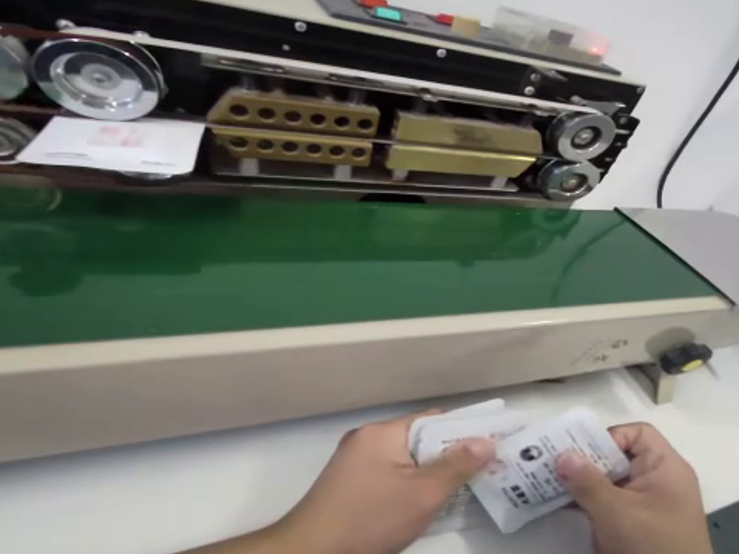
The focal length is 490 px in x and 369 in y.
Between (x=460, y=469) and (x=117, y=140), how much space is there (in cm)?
27.3

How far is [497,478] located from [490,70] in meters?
0.360

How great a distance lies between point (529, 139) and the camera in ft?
1.099

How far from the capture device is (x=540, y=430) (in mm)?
269

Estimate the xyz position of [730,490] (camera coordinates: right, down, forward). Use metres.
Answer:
(0.284, 0.225, 0.338)

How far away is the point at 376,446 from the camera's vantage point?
0.264 meters

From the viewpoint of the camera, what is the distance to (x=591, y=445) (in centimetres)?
26.4

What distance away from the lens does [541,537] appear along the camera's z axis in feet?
0.903

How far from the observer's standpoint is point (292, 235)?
39.5cm

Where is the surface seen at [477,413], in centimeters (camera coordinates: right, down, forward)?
(6.4, 10.6, 28.3)

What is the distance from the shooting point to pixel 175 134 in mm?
285

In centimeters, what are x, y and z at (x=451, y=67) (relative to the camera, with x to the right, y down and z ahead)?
(6.0, -20.1, 35.1)

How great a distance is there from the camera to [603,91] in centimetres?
36.3

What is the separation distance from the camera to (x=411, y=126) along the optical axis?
1.046ft
